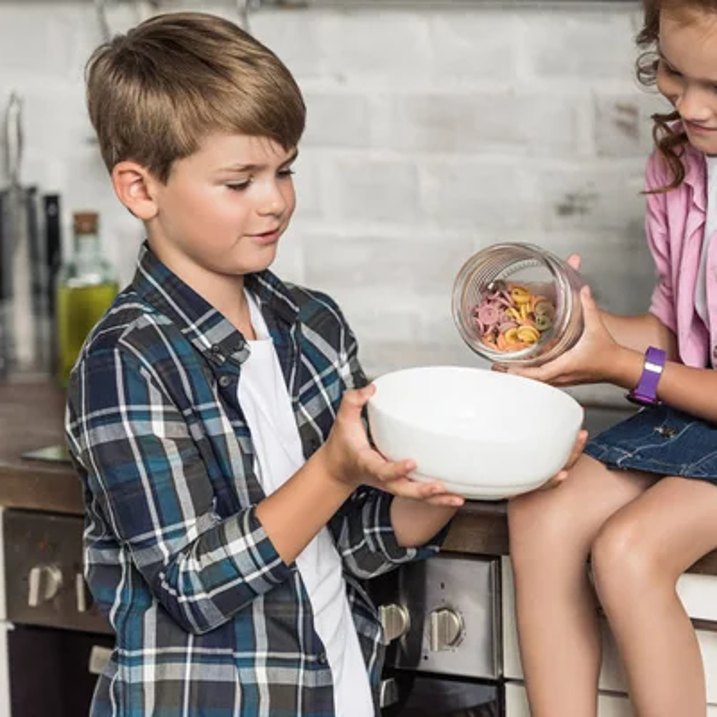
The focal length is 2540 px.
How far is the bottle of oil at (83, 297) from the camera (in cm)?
260.3
